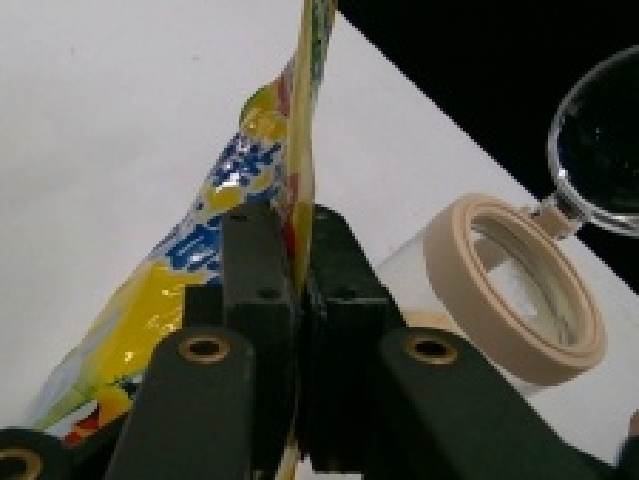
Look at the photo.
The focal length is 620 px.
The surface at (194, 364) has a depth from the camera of 0.07 metres.
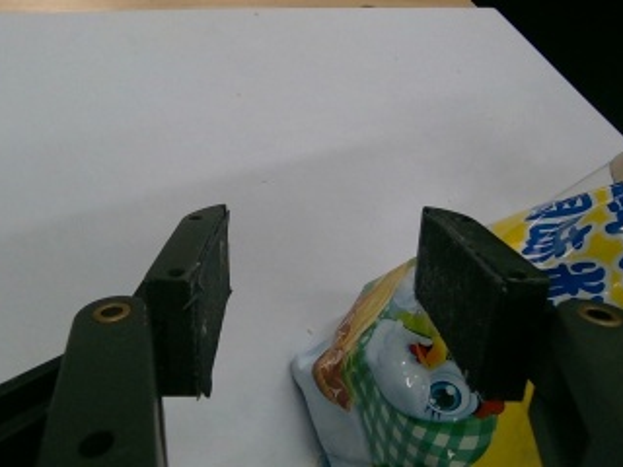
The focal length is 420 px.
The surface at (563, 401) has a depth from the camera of 0.07 metres.
